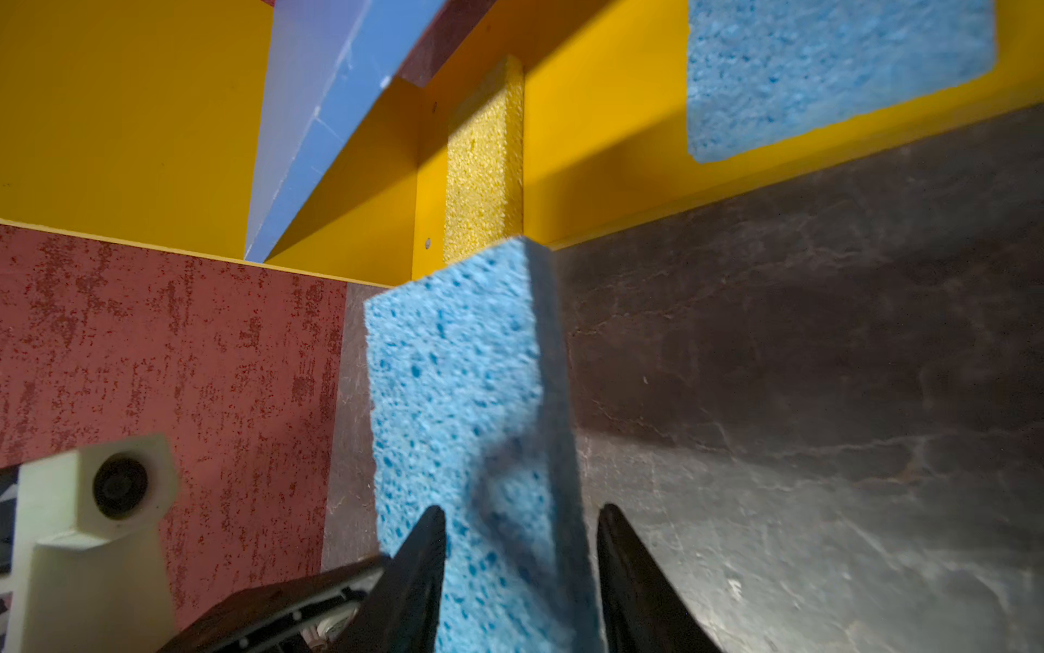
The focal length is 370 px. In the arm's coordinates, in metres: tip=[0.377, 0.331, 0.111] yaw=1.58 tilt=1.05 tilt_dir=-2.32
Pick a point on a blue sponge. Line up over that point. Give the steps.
Blue sponge: pixel (465, 355)
Where the gripper would land: (516, 528)
Error right in the image ≈ -0.012 m
Error up in the image ≈ 0.042 m
Image right, in the arm's axes = (cos(yaw), sin(yaw)) = (cos(1.58), sin(1.58)) = (-0.009, 1.000)
Image up, in the arm's axes = (-sin(yaw), cos(yaw)) = (-1.000, -0.009)
Move = error right × image right + error up × image up = -0.012 × (-0.009, 1.000) + 0.042 × (-1.000, -0.009) = (-0.042, -0.012) m
Target = tip + move = (0.377, 0.331) + (-0.042, -0.012) = (0.335, 0.319) m
Distance to move = √((-0.042)² + (-0.012)²) = 0.044 m
Lined up to begin with (within 0.02 m)? 0.044 ≥ 0.02, so no
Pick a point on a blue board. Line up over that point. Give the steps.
Blue board: pixel (342, 44)
Where the gripper would land: (516, 528)
Error right in the image ≈ -0.006 m
Error up in the image ≈ 0.110 m
Image right, in the arm's axes = (cos(yaw), sin(yaw)) = (cos(1.58), sin(1.58)) = (-0.009, 1.000)
Image up, in the arm's axes = (-sin(yaw), cos(yaw)) = (-1.000, -0.009)
Move = error right × image right + error up × image up = -0.006 × (-0.009, 1.000) + 0.110 × (-1.000, -0.009) = (-0.110, -0.007) m
Target = tip + move = (0.377, 0.331) + (-0.110, -0.007) = (0.267, 0.324) m
Distance to move = √((-0.110)² + (-0.007)²) = 0.110 m
Lined up to begin with (within 0.02 m)? 0.110 ≥ 0.02, so no
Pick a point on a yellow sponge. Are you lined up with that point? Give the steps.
Yellow sponge: pixel (484, 148)
Where the gripper would land: (516, 528)
Error right in the image ≈ -0.112 m
Error up in the image ≈ 0.185 m
Image right, in the arm's axes = (cos(yaw), sin(yaw)) = (cos(1.58), sin(1.58)) = (-0.009, 1.000)
Image up, in the arm's axes = (-sin(yaw), cos(yaw)) = (-1.000, -0.009)
Move = error right × image right + error up × image up = -0.112 × (-0.009, 1.000) + 0.185 × (-1.000, -0.009) = (-0.184, -0.114) m
Target = tip + move = (0.377, 0.331) + (-0.184, -0.114) = (0.193, 0.217) m
Distance to move = √((-0.184)² + (-0.114)²) = 0.216 m
Lined up (within 0.02 m)? 0.216 ≥ 0.02, so no
